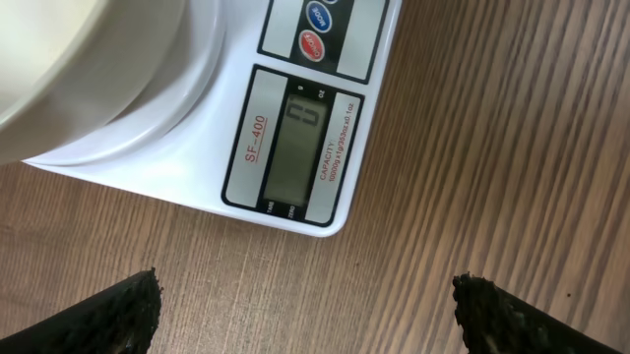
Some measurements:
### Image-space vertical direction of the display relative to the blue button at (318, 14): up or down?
down

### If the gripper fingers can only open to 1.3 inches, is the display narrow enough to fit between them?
Yes

